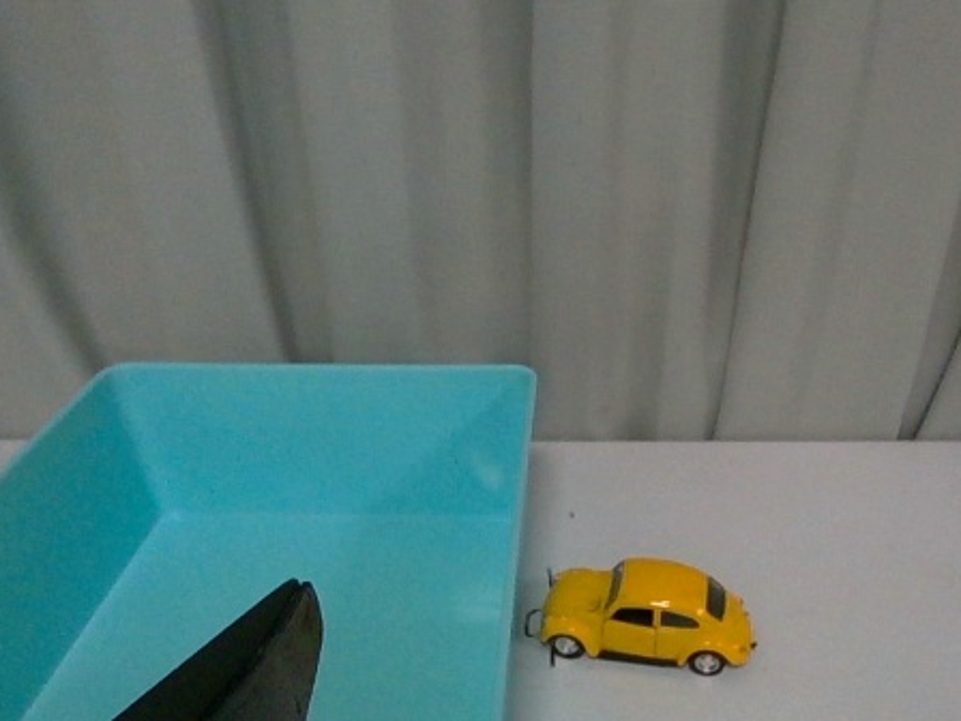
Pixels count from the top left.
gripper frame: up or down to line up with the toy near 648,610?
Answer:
down
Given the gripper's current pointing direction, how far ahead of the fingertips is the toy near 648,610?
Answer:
roughly 23.6 cm
